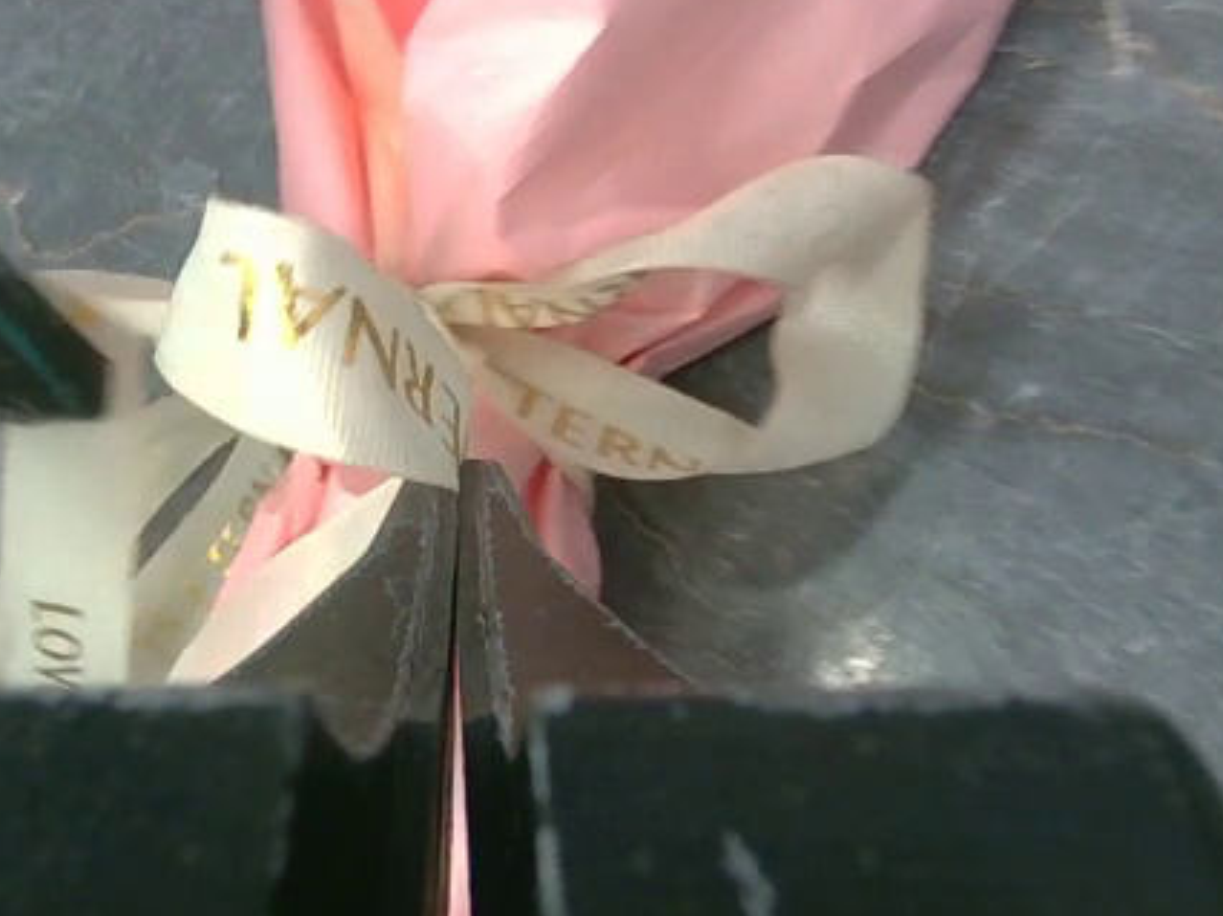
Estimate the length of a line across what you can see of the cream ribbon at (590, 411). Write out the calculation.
True size ≈ 17.0 cm
Opposite edges: (2, 456), (909, 388)
Apparent size = √((909 - 2)² + (456 - 388)²) = 910 px
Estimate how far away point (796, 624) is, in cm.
20.4
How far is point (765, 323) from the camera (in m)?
0.233
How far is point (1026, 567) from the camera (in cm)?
19.0
